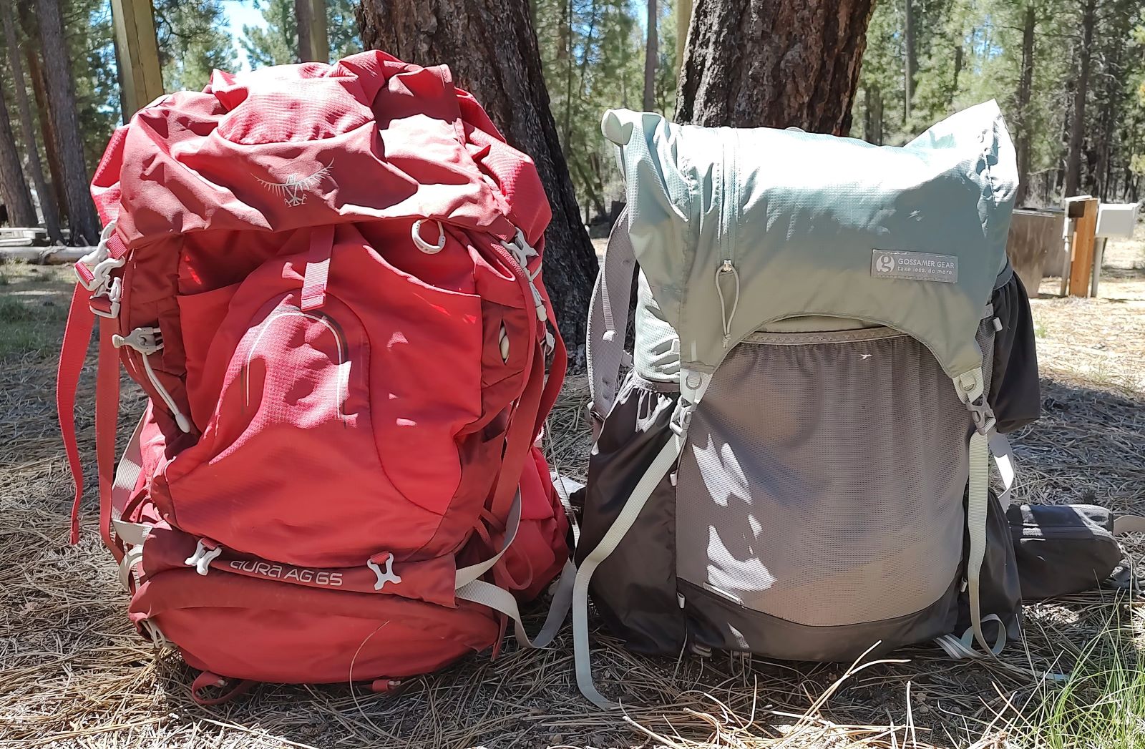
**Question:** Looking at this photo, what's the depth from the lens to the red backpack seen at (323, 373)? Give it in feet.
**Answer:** Roughly 3.9 feet.

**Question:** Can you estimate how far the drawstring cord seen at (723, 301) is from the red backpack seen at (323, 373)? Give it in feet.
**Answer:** 1.4 feet or so.

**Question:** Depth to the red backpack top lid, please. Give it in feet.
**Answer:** Close to 4.0 feet.

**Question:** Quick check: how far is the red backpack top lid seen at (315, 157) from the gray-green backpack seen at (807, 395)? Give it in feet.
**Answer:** That's roughly 2.0 feet.

